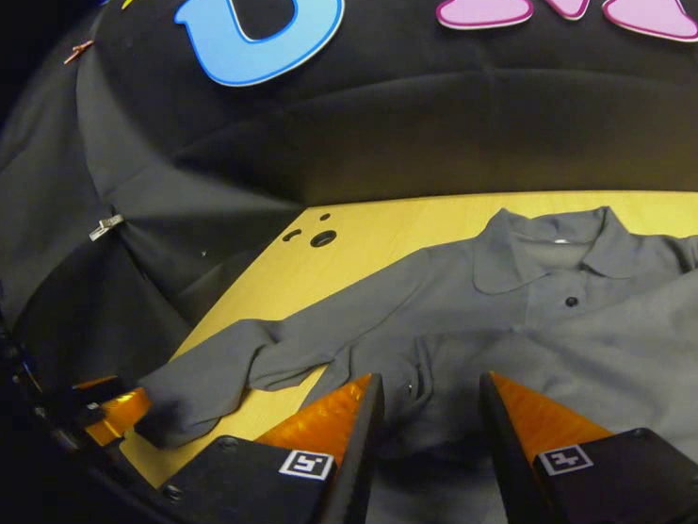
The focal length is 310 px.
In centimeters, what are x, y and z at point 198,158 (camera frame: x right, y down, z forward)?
(-38.0, -26.8, 63.3)

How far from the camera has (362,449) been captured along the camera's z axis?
0.085m

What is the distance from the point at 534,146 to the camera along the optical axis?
0.364 meters

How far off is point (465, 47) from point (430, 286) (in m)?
0.356

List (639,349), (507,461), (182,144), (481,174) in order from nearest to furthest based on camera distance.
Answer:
1. (507,461)
2. (639,349)
3. (481,174)
4. (182,144)

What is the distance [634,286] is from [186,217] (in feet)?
2.547

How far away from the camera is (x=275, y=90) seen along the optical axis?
417mm

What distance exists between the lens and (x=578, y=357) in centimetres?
19.6

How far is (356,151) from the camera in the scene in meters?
0.503

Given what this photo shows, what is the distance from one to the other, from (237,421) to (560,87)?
62.5cm

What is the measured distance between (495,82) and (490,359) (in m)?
0.383

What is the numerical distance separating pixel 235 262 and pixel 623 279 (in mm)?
729

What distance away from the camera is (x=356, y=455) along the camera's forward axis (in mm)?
80

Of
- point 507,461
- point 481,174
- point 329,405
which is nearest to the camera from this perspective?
point 507,461

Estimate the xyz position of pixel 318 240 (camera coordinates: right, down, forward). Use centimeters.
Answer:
(-6.1, -4.7, 59.8)

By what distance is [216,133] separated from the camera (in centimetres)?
54.1

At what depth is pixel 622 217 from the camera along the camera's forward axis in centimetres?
31.4

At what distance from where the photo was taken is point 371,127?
0.443 m

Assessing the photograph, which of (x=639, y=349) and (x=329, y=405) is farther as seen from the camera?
(x=639, y=349)

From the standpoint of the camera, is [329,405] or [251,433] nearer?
[329,405]

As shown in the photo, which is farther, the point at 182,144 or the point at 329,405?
the point at 182,144

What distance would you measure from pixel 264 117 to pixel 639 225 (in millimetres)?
653

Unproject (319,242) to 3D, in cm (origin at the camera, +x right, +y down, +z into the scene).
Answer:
(-5.8, -4.2, 59.0)
